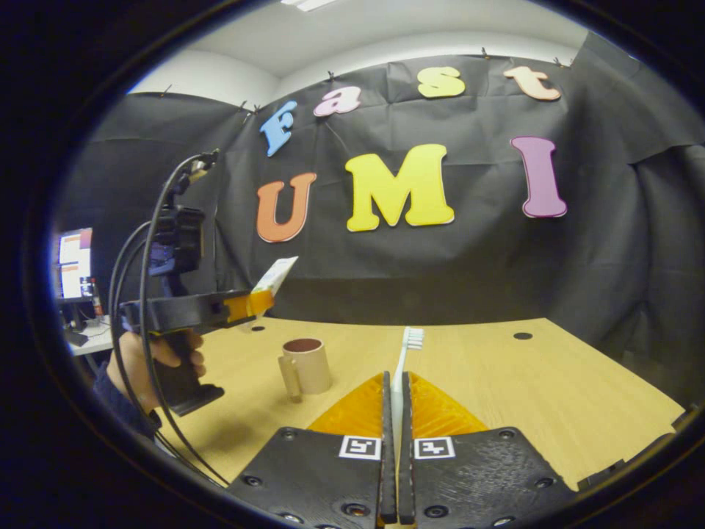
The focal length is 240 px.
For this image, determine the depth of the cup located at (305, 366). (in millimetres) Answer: 350 millimetres
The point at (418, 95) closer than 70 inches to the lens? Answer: yes
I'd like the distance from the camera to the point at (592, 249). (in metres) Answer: 0.436 metres
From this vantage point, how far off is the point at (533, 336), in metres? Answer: 0.466 metres
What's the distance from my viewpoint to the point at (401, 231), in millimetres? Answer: 735 millimetres
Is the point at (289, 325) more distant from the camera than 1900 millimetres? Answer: no
